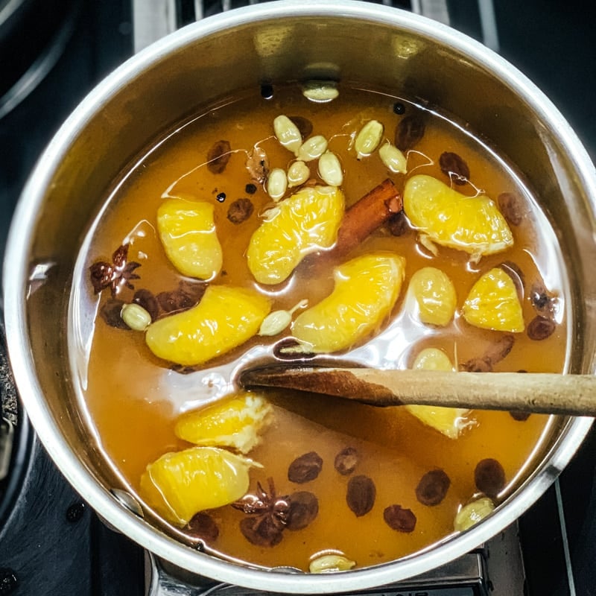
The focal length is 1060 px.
1. distance from camera to the raisin @ x=261, y=530, in centimetres? Answer in a sentence.
The range from the camera to the raisin @ x=261, y=530 is 36.1cm.
2. Tell me the distance from the viewpoint to the cinnamon stick @ x=366, y=217. (Unit: centimetres) Answer in a sentence.
Looking through the camera, the cinnamon stick @ x=366, y=217 is about 37.7cm away.
3. depth of the point at x=246, y=219
(Unit: centimetres) Answer in a sentence.
The depth at the point at x=246, y=219 is 38.1cm.
